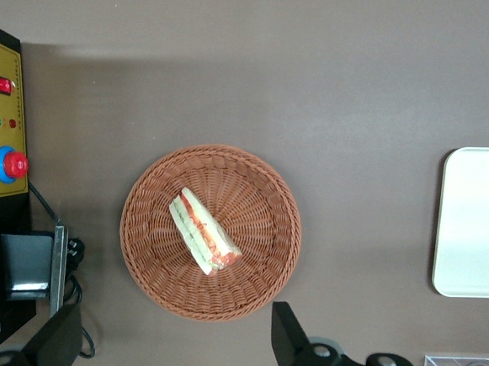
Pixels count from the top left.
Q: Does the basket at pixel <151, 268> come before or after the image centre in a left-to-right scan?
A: Before
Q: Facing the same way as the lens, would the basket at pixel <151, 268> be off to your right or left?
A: Left
